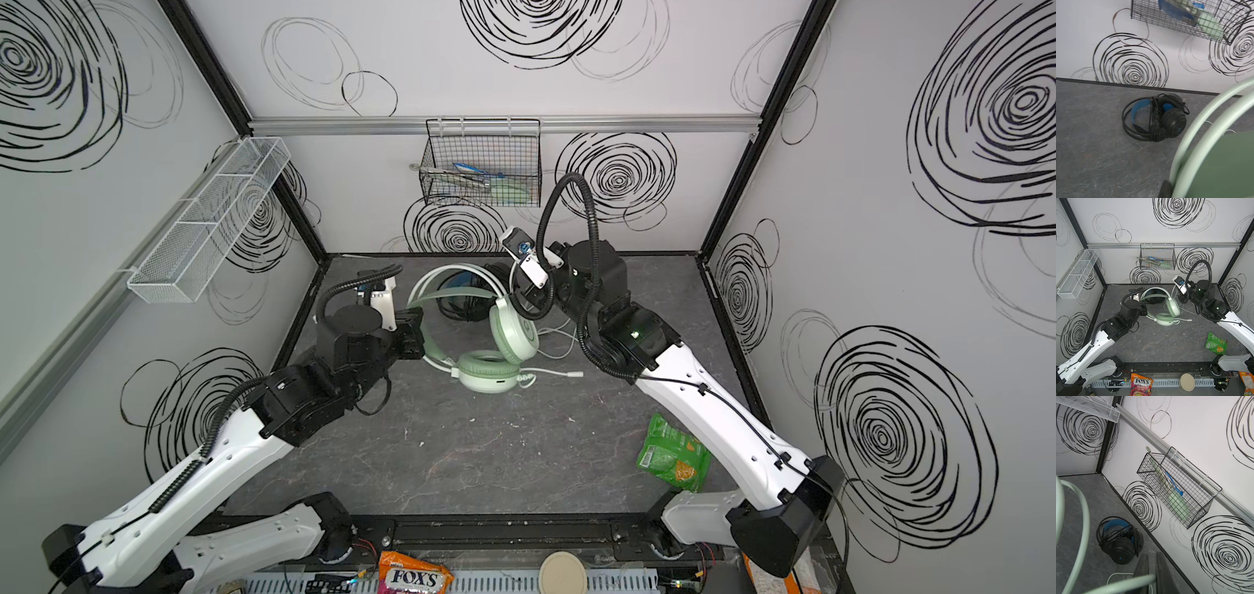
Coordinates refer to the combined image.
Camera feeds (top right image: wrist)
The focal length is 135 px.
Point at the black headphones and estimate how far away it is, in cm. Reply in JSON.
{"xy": [1160, 120], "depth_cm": 44.1}
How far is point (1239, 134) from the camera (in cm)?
9.1
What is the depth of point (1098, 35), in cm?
48.1
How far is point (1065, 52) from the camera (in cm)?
49.9
